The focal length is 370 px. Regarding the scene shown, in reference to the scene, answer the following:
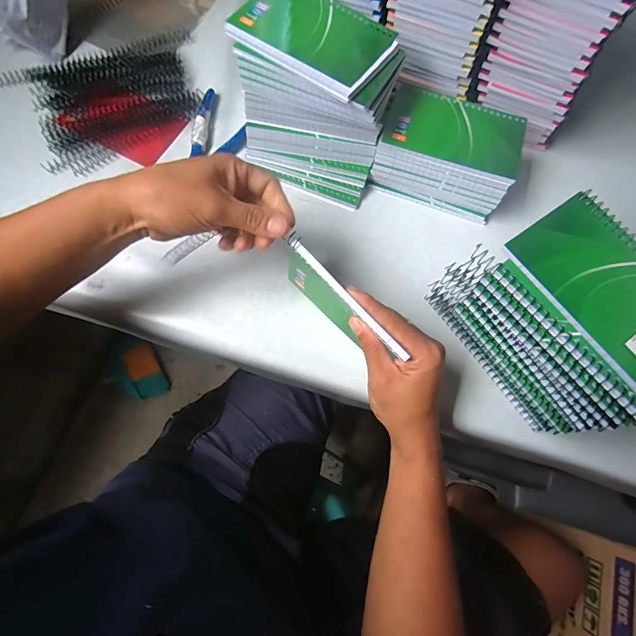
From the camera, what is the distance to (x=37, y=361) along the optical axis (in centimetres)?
97.2

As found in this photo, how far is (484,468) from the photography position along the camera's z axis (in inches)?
32.53

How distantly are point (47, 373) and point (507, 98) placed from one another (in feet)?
3.92

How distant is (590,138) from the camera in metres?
0.44

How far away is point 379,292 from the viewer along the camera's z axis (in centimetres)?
36.8

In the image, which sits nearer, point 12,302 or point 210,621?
point 210,621

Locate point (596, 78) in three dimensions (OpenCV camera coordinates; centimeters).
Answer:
(34.3, -29.5, 45.2)

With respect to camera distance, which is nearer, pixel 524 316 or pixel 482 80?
pixel 524 316

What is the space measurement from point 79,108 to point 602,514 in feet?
3.42

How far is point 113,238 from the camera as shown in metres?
0.27

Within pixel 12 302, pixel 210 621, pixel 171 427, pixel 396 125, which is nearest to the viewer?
pixel 210 621

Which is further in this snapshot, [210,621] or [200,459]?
[200,459]

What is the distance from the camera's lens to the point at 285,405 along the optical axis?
0.49 meters

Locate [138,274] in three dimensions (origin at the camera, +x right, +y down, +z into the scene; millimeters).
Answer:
(-179, -44, 365)

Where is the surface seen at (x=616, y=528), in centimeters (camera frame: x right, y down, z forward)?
(55.2, 38.9, 67.9)

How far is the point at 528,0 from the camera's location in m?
0.30

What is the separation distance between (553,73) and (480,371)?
0.28m

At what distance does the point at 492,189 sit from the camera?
0.35 metres

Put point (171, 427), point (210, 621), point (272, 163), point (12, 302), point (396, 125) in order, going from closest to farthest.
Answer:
point (210, 621) → point (12, 302) → point (396, 125) → point (272, 163) → point (171, 427)

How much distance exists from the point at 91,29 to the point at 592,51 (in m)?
0.55

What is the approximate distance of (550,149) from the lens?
424 mm

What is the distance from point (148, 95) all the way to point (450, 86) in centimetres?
33.5

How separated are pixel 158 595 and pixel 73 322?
95.3 centimetres
